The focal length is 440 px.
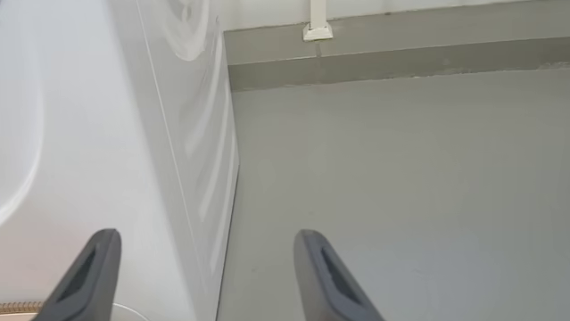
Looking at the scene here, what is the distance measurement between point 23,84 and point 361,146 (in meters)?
0.642

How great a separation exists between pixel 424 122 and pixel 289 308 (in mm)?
494

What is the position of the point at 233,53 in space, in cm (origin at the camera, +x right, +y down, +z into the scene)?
(-12.5, -25.7, 104.8)

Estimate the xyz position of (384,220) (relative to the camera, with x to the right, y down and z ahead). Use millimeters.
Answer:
(143, 91, 692)

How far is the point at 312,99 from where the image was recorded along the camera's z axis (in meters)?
1.011

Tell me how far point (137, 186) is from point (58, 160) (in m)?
0.067

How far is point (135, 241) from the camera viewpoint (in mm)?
377

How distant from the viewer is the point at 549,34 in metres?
1.018

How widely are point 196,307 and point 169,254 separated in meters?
0.095

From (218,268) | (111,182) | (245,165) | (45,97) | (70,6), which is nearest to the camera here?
(70,6)

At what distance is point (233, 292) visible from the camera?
23.21 inches

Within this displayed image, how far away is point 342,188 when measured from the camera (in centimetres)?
75.9

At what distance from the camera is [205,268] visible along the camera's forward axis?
0.498m

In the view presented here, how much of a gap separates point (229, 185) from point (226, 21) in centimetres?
57.6

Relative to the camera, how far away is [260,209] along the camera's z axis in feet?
2.372

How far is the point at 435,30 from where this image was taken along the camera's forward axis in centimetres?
108.4

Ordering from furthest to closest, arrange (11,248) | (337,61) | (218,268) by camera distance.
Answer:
(337,61) > (218,268) > (11,248)

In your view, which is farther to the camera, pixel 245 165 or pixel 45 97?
pixel 245 165

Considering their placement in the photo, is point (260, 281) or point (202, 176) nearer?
point (202, 176)

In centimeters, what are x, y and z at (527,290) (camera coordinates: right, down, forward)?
(28.7, 15.7, 58.6)

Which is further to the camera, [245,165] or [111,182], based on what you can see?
[245,165]

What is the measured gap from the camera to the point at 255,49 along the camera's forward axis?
1.058m

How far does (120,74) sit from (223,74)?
363mm
